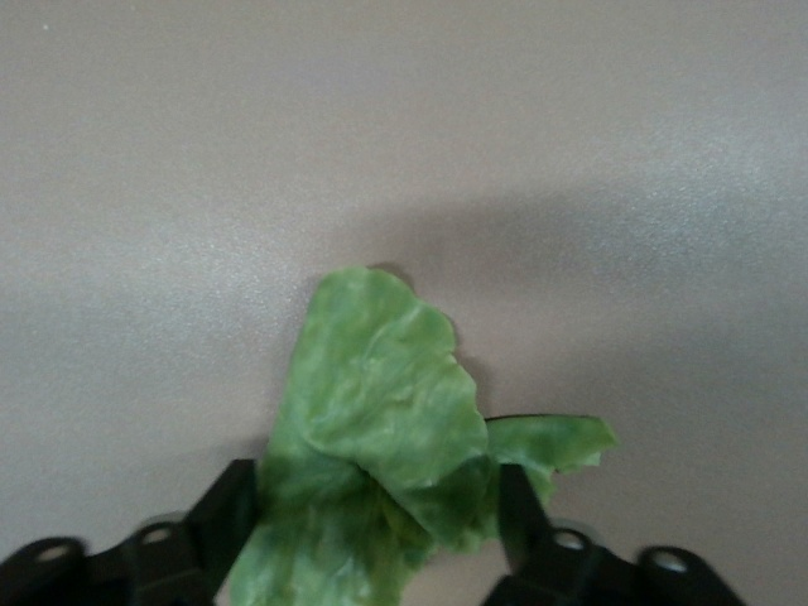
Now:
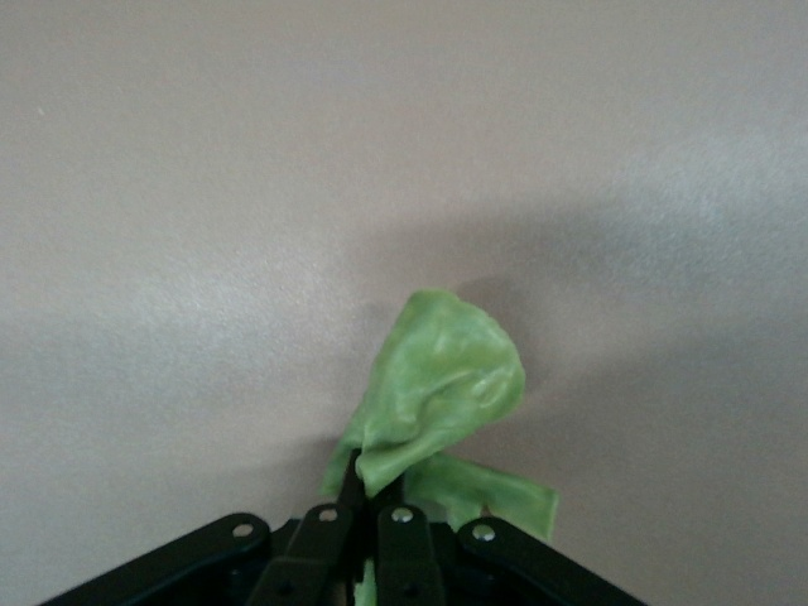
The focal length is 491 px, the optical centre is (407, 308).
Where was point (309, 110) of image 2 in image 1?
[340, 47]
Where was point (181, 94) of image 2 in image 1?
[205, 23]
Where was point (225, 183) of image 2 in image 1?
[249, 121]
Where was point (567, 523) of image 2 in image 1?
[583, 482]
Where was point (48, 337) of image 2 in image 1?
[59, 275]
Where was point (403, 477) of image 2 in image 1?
on the gripper
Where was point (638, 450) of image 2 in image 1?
[658, 411]
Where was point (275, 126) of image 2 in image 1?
[304, 63]
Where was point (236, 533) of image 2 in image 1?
on the gripper
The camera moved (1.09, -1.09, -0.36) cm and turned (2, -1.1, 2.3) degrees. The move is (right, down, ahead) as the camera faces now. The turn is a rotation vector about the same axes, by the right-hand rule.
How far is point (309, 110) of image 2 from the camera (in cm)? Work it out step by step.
In image 1: (340, 47)
Lens distortion: small
With the camera's turn undone = (340, 47) rotated by (-2, 1.1, -2.3) degrees = (341, 72)
Shift in y = 72 - 110 = -38 px
Pixels from centre = 72 - 308 = -236 px
Depth = (focal length * move down - pixels from centre * move ahead) / shift = (491 * (-1.09) - (-236) * (-0.36)) / (-38) = (-535.19 - 84.96) / (-38) = -620.15 / (-38) = 16.3 cm
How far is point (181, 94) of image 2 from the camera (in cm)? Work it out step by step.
In image 1: (205, 23)
Lens distortion: small
With the camera's turn undone = (205, 23) rotated by (-2, 1.1, -2.3) degrees = (209, 55)
Shift in y = 55 - 94 = -39 px
Pixels from centre = 55 - 308 = -253 px
Depth = (focal length * move down - pixels from centre * move ahead) / shift = (491 * (-1.09) - (-253) * (-0.36)) / (-39) = (-535.19 - 91.08) / (-39) = -626.27 / (-39) = 16.1 cm
